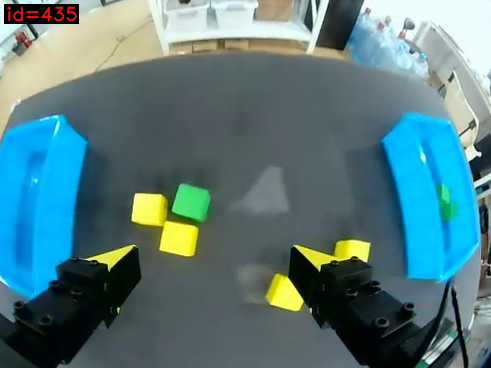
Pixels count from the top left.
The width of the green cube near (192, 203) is 1.4 inches.
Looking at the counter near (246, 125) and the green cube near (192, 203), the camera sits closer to the green cube.
